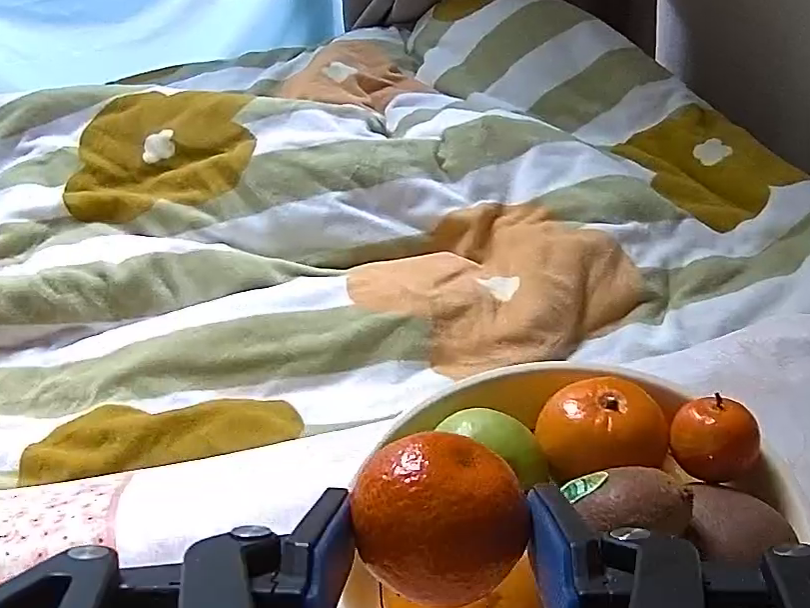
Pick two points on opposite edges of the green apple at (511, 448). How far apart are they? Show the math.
Physical span ≈ 4.5 cm
Edges: (459, 412), (549, 474)
Apparent span = √((549 − 459)² + (474 − 412)²) = 109 px
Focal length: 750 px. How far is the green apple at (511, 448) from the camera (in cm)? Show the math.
Distance from the camera = focal length × physical span / apparent span = 750 × 4.5 / 109 = 31.0 cm
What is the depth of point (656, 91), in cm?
98.7
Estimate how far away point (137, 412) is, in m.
0.611
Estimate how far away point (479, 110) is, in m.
0.942
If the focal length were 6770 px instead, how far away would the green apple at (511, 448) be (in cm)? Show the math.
Distance from the camera = focal length × physical span / apparent span = 6770 × 4.5 / 109 = 279.5 cm
